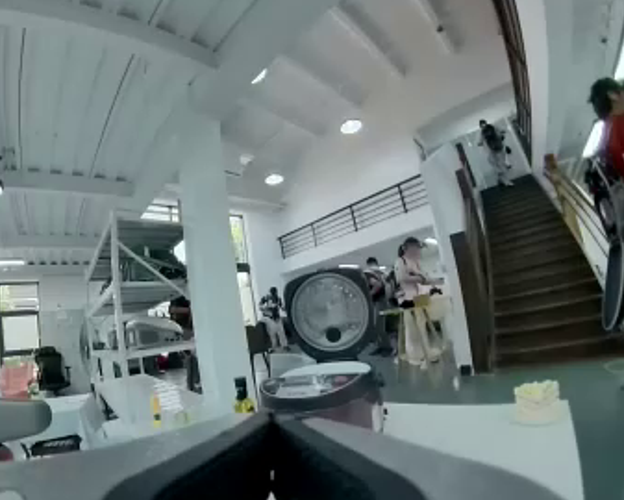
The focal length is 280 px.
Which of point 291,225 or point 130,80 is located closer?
point 130,80

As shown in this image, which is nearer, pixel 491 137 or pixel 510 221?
pixel 510 221

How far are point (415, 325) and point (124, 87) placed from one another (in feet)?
10.46

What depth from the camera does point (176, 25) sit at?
1.36 m

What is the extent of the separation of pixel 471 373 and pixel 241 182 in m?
7.33

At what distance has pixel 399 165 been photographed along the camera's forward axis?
690.2 cm

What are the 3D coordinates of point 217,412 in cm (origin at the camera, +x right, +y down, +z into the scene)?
(-52.5, 92.9, 137.3)

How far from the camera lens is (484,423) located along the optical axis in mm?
574

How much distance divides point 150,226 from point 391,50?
21.356ft

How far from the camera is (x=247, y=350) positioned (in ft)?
5.20

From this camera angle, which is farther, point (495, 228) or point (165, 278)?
point (495, 228)

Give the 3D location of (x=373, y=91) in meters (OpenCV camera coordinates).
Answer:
(1.608, -4.014, 6.652)

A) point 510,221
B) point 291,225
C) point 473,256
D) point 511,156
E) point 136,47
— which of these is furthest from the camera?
point 291,225

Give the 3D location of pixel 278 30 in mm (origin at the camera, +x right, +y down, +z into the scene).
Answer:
(-155, -1258, 1375)

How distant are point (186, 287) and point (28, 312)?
5.38 m

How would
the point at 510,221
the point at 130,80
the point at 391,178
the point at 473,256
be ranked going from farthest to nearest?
the point at 391,178 → the point at 510,221 → the point at 473,256 → the point at 130,80

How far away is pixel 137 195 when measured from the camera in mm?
2658

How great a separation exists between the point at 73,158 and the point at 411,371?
4.13m

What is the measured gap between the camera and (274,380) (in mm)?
540

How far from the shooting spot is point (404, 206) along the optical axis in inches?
266.71

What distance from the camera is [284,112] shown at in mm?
6510

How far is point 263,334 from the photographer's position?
3.56m

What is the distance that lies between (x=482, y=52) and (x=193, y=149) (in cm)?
708.8
